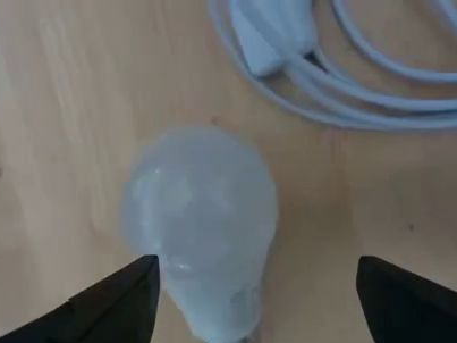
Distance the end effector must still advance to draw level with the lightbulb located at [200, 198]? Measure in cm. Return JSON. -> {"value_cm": 4.7}
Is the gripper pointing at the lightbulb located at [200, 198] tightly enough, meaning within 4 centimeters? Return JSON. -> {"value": true}
